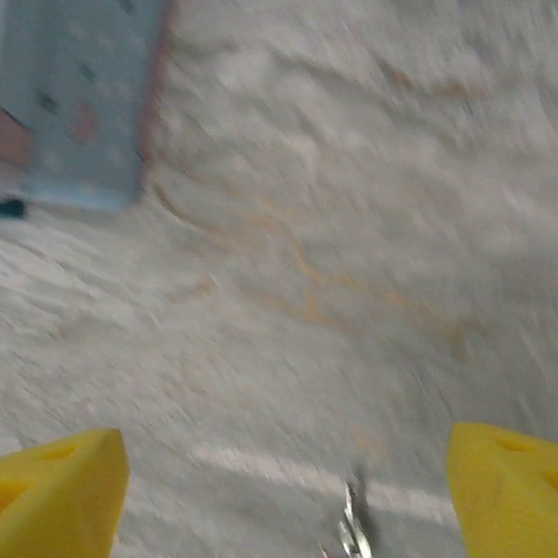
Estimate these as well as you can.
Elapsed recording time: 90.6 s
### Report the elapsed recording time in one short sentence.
The elapsed recording time is 90.6 s.

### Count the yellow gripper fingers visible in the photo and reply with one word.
Two

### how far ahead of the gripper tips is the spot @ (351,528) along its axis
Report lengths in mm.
39 millimetres

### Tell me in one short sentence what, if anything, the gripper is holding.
The gripper isn't holding anything.

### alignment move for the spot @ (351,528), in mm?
24 millimetres to the right and 81 millimetres down

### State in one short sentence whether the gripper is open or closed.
The gripper is open.

